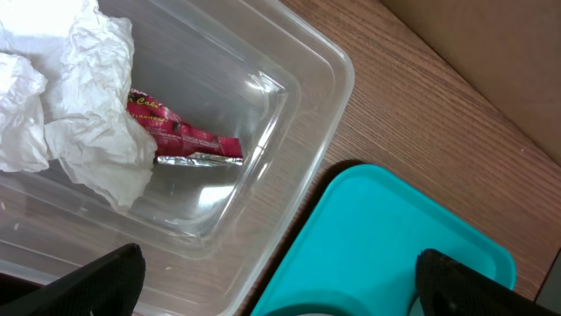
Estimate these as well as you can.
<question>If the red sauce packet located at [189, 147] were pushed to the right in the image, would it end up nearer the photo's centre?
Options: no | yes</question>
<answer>yes</answer>
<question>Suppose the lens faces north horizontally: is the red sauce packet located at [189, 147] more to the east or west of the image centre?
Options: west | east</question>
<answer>west</answer>
